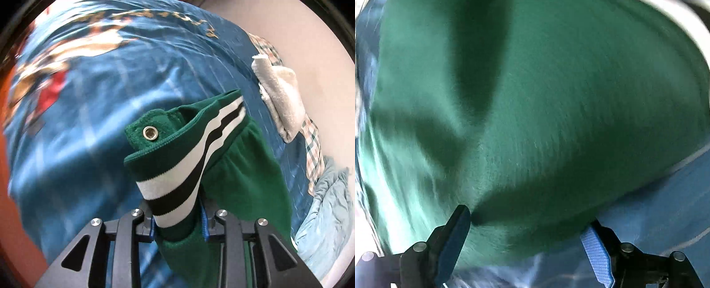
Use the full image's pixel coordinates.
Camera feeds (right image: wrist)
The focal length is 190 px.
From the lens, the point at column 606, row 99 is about 0.09 metres away.
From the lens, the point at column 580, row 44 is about 0.09 metres away.
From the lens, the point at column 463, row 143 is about 0.13 metres away.
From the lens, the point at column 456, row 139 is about 0.13 metres away.
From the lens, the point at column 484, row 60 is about 0.12 metres away.
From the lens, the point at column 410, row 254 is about 0.06 metres away.
